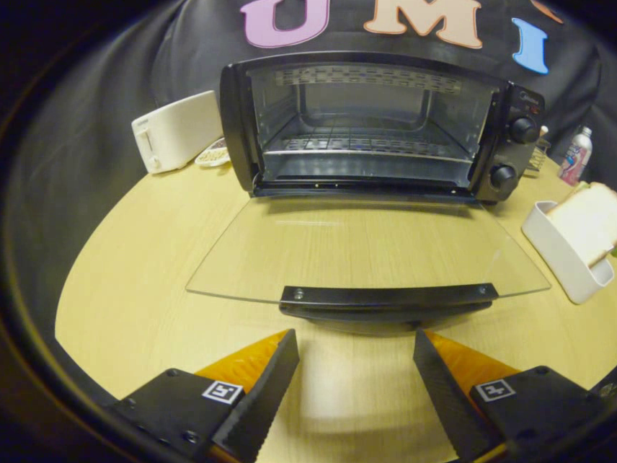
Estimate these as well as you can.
[INFO] point (205,272) or the toaster oven near (377,128) in front: point (205,272)
[INFO] depth to point (533,215) (inches): 6.6
[INFO] range to point (458,80) (inches): 7.3
[INFO] point (243,363) or point (380,228) farther away: point (380,228)
[INFO] point (269,182) or point (500,288) farther away: point (269,182)
